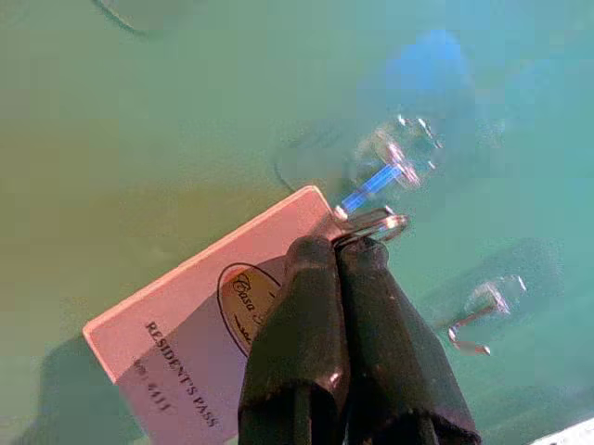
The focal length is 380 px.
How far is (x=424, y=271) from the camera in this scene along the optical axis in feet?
0.448

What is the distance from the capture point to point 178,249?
0.113 metres

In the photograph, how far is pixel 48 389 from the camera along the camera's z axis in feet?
0.396

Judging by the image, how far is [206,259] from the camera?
109mm

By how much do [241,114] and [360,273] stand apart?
58 millimetres

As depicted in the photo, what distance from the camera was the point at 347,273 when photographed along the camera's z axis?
3.16 inches

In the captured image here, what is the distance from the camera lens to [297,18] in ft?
0.324

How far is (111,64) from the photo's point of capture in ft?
0.326

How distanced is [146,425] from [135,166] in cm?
7.5

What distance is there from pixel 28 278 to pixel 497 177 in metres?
0.150

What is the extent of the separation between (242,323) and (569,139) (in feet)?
0.392

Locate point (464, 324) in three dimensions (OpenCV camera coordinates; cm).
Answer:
(6.6, 4.0, 15.2)

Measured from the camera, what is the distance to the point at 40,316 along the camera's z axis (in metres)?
0.114

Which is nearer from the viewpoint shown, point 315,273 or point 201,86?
point 315,273

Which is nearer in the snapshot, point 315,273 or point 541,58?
point 315,273

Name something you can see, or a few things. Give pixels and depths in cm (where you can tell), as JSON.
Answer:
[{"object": "metal ring", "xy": [376, 225]}, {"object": "suction hook", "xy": [394, 158], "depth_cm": 11.4}]

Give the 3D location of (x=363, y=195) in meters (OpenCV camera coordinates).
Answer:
(0.019, -0.009, 0.117)
